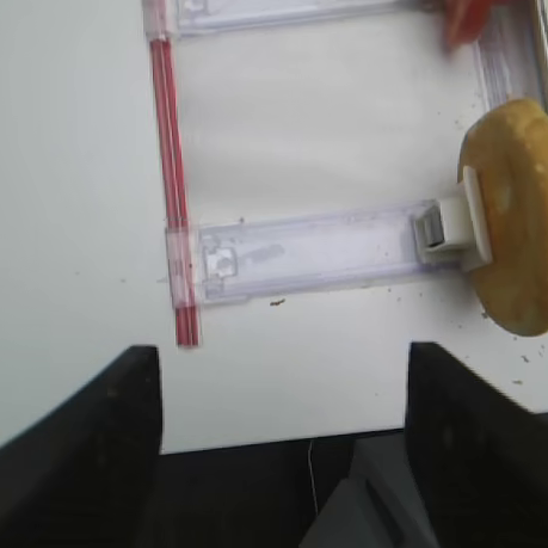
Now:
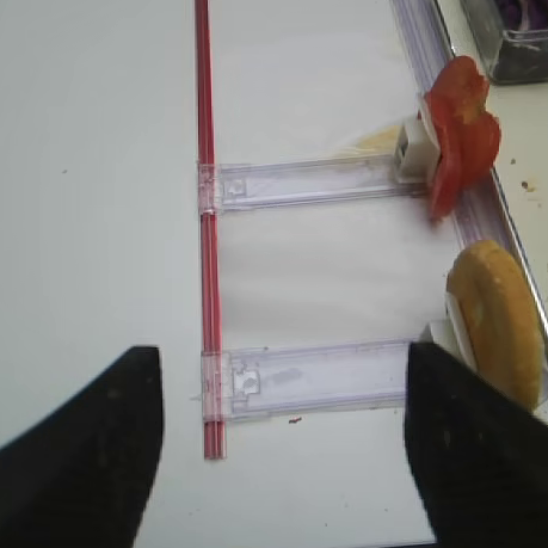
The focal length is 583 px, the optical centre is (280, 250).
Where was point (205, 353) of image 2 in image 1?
[171, 230]
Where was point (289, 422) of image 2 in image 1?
[271, 304]
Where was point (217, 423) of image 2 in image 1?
[190, 308]
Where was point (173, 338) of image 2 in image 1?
[130, 209]
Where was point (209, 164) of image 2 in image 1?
out of view
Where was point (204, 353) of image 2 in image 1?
[169, 230]
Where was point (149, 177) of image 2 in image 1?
out of view
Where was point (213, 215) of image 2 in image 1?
[166, 42]
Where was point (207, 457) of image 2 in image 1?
[180, 346]
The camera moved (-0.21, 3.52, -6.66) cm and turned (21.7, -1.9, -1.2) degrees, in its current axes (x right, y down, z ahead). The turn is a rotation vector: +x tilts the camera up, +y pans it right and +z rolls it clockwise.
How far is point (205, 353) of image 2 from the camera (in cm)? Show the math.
In image 1: (171, 230)
Lens distortion: small
With the camera's turn undone = (171, 230) rotated by (-21.7, 1.9, 1.2) degrees = (183, 456)
Parallax in y = 456 - 353 = 103 px
Pixels from centre = 456 - 250 = 206 px
Depth = (focal length * move down - pixels from centre * move ahead) / parallax = (583 * 3.52 - 206 * (-6.66)) / 103 = (2052.16 - (-1371.96)) / 103 = 3424.12 / 103 = 33.2 cm
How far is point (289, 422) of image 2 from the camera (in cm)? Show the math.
In image 1: (271, 304)
Lens distortion: small
With the camera's turn undone = (271, 304) rotated by (-21.7, 1.9, 1.2) degrees = (287, 547)
Parallax in y = 547 - 422 = 125 px
Pixels from centre = 547 - 250 = 297 px
Depth = (focal length * move down - pixels from centre * move ahead) / parallax = (583 * 3.52 - 297 * (-6.66)) / 125 = (2052.16 - (-1978.02)) / 125 = 4030.18 / 125 = 32.2 cm
